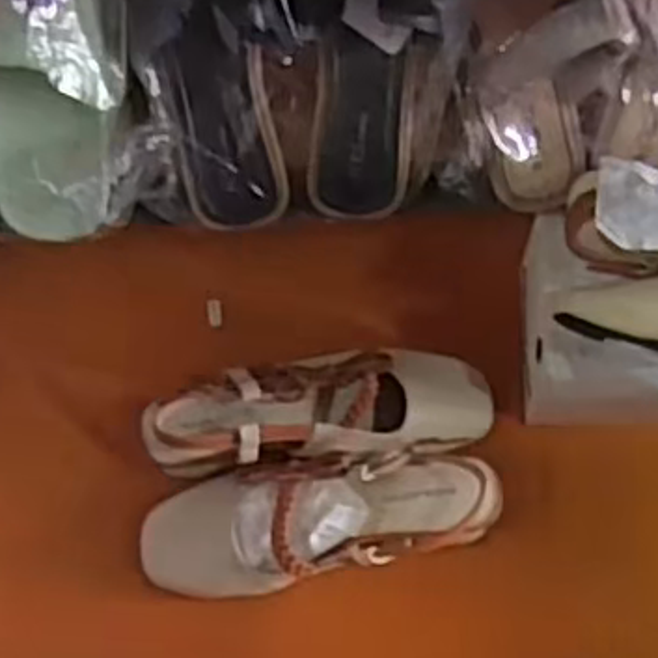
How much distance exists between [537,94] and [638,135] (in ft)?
0.23

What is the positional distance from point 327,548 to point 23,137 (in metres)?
0.31

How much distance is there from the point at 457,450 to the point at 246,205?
0.21 metres

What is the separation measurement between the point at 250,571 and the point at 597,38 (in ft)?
1.26

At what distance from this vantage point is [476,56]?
66.5cm

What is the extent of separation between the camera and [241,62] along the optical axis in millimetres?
624

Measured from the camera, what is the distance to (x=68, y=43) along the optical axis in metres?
0.60

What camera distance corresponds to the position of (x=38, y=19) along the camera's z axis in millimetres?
589

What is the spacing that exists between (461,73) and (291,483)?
28.0 centimetres

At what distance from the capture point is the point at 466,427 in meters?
0.75

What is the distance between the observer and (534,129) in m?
0.69

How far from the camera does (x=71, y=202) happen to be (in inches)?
26.81

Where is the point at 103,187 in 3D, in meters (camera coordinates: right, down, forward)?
(-0.138, -0.087, 0.679)

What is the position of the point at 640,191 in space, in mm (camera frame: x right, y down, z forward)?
(178, -79, 626)

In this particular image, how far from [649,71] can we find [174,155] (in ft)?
0.97

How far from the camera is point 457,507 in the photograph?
2.315 feet

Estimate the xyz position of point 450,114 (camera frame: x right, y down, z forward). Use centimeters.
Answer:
(7.6, -13.3, 68.6)

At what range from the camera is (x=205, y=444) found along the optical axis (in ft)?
2.36
